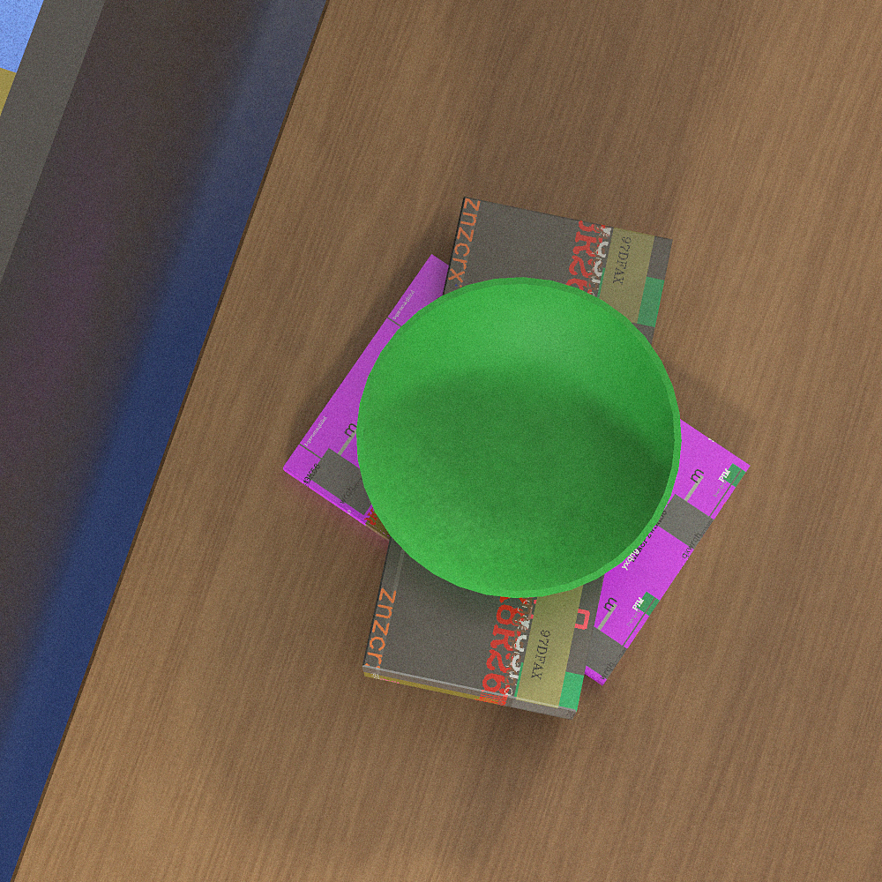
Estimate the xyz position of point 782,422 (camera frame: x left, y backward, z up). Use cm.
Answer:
(-15.7, -138.8, 0.9)

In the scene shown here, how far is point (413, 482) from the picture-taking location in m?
1.31

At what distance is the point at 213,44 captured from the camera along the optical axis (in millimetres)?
1278

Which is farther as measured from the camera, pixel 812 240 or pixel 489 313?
pixel 812 240

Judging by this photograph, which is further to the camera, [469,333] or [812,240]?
[812,240]

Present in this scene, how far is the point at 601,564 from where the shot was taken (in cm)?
128.1

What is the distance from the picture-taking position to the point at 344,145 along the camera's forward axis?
55.49 inches

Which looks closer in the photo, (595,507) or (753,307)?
(595,507)

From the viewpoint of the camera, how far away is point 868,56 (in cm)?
141.7

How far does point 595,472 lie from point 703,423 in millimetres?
89

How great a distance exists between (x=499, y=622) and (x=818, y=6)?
338mm

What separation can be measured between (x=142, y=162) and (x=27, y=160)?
0.593ft

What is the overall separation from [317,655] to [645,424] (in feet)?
0.62

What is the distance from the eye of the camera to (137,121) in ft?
3.82

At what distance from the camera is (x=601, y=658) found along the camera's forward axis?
136.1cm

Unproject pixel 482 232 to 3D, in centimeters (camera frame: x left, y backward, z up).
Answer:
(-1.8, -134.2, 9.2)

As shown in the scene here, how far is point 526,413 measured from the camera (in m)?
1.32

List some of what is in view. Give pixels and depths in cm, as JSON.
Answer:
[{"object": "bowl", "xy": [519, 437], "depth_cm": 132.3}]
